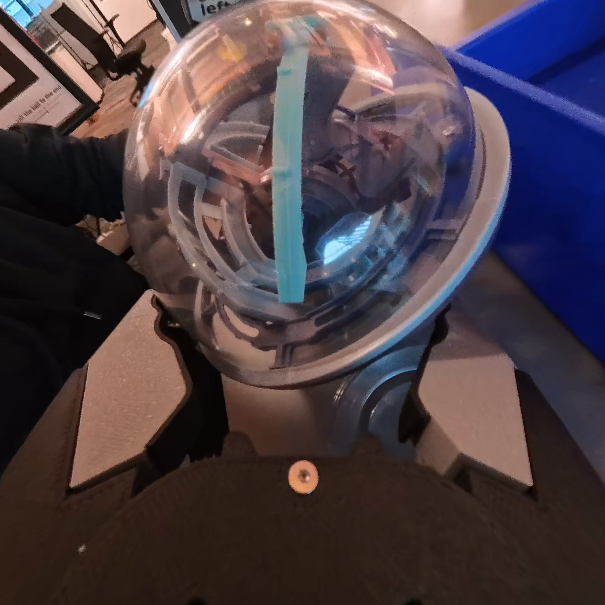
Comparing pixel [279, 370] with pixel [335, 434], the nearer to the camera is pixel [279, 370].
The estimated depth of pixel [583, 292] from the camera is 11.6cm.
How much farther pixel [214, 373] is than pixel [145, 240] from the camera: 23.6cm.
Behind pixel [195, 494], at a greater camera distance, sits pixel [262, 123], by 3.3cm.
